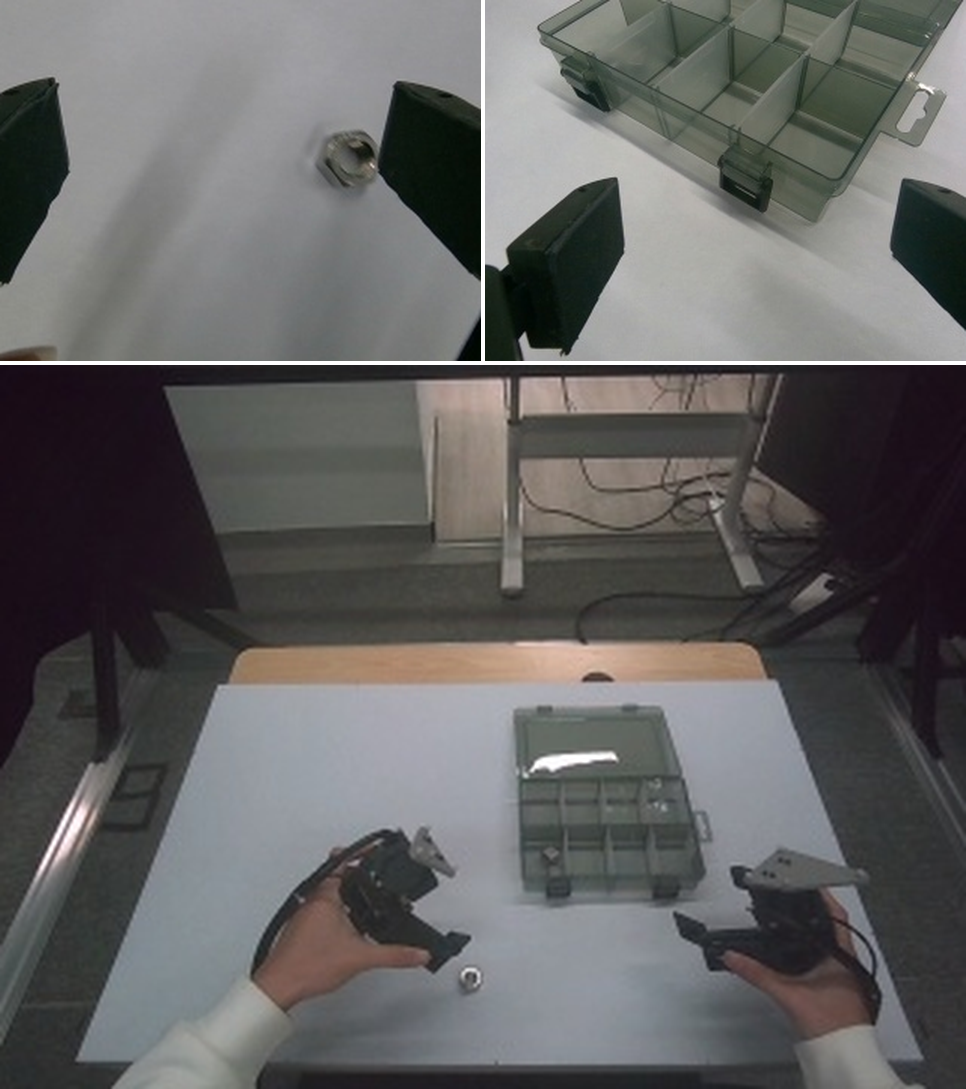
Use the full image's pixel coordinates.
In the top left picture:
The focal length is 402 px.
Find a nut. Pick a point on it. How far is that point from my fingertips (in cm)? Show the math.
Where the fingertips would meet: at (218, 122), depth ≈ 10.8 cm
Nut: at (349, 157), depth ≈ 15.9 cm
Ahead = object depth - fingertip depth = 15.9 - 10.8 = 5.1 cm
Right of the fingertips ≈ 5.4 cm
Down from the fingertips ≈ 1.1 cm
Straight-line distance = √(ahead² + right² + down²) = √(5.1² + 5.4² + 1.1²) = 7.5 cm
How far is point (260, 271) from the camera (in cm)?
15.7
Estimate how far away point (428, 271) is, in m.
0.160
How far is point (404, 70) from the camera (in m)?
0.170
